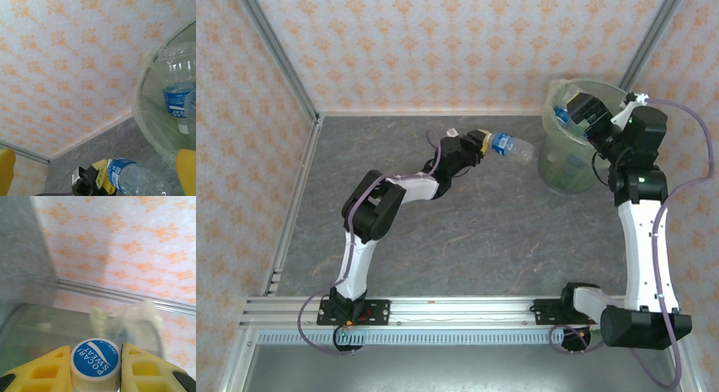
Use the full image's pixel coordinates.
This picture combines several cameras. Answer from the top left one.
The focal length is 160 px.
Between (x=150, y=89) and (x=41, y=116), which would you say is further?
(x=41, y=116)

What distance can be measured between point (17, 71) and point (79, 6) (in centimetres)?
31.1

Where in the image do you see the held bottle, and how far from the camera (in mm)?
(136, 180), 287 mm

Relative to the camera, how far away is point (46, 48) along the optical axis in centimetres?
49.9

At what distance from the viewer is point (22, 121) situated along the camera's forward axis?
760mm

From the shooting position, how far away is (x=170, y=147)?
0.651ft

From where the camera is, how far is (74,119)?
747 millimetres

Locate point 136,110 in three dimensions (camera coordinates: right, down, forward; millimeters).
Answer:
(61, 21, 257)

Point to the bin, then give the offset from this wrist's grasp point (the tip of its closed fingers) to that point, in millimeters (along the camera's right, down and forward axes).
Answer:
[143, 98], offset (76, -34, 172)

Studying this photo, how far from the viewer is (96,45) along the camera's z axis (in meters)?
0.492

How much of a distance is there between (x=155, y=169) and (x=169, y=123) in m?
0.274

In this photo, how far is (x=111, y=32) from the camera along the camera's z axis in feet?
1.524

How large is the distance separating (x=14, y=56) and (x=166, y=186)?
0.545 metres

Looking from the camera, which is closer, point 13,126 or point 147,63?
point 147,63

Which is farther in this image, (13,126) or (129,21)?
(13,126)

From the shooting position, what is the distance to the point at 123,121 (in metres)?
0.685

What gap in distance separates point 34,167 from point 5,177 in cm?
101.4

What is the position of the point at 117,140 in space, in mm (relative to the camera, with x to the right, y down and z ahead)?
(79, 174, 656)

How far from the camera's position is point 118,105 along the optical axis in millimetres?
680
